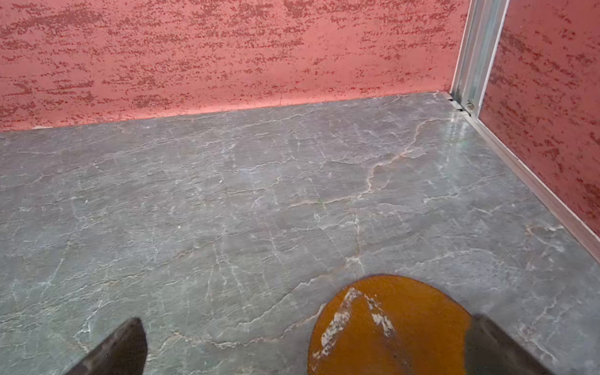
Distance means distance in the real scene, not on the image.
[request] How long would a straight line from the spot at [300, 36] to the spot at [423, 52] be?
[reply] roughly 7.1 inches
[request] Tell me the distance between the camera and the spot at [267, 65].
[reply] roughly 17.3 inches
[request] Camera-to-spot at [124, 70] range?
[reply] roughly 16.7 inches
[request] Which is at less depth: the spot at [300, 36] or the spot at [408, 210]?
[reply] the spot at [408, 210]
